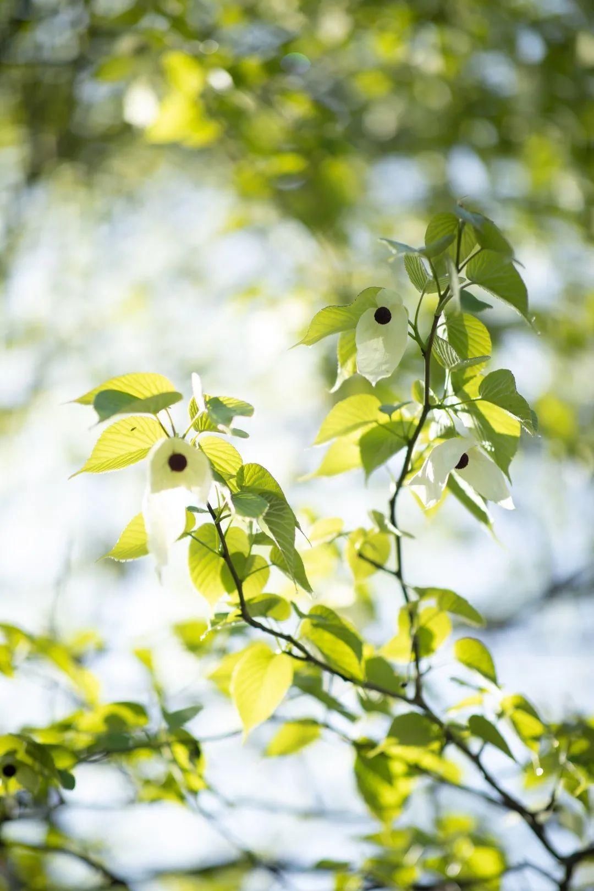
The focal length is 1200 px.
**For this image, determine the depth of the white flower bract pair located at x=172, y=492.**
44.1 inches.

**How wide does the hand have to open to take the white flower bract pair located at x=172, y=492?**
2.2 inches.

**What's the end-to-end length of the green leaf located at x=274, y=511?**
5.2 inches.

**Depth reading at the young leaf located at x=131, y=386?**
44.0 inches.

